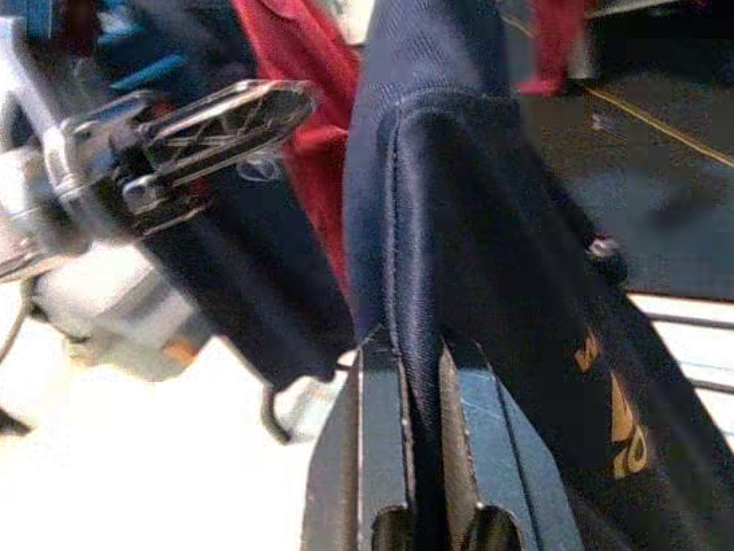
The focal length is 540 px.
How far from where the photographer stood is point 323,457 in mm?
73

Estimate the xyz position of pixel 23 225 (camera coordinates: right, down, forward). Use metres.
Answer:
(-0.157, -0.023, 0.244)

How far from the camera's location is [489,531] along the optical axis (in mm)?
67

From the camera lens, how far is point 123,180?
0.791ft

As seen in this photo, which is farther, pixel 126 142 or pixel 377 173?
pixel 126 142

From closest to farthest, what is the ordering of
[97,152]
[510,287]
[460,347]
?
[460,347] → [510,287] → [97,152]

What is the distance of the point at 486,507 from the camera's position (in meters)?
0.066

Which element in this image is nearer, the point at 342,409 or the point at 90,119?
the point at 342,409

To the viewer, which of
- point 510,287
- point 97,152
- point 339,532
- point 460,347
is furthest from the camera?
point 97,152

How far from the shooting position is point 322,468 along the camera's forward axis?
0.072 m

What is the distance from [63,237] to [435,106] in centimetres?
20.6

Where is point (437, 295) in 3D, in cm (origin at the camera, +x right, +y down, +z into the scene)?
(1.3, 0.3, 9.9)

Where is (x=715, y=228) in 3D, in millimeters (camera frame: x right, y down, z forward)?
(581, -79, 889)

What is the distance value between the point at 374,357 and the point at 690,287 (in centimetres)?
91.4

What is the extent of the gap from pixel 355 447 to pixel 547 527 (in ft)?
0.083

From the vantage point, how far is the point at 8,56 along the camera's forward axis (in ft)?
0.800

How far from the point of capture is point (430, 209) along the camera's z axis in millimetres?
105

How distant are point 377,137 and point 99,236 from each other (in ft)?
0.587

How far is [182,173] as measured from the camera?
0.245 metres

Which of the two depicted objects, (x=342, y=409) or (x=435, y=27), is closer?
(x=342, y=409)

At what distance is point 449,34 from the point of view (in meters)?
0.132

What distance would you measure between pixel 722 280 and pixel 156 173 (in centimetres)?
88.2

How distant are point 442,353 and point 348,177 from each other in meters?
0.059
